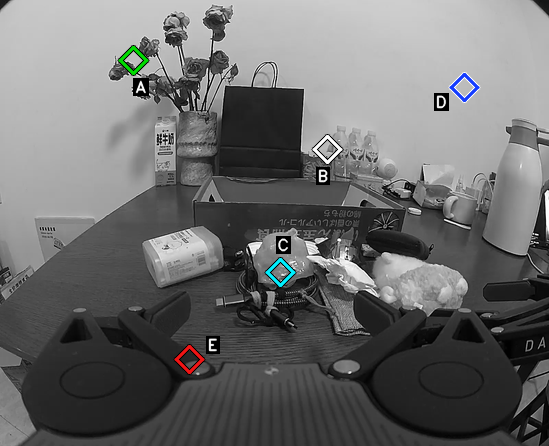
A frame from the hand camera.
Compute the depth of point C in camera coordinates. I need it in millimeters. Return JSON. {"estimate_mm": 253}
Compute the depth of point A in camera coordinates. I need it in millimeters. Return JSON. {"estimate_mm": 702}
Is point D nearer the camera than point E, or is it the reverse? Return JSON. {"estimate": "point E"}
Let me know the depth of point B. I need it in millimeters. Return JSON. {"estimate_mm": 887}
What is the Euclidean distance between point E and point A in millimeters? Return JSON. {"estimate_mm": 1053}
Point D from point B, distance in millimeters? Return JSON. {"estimate_mm": 789}
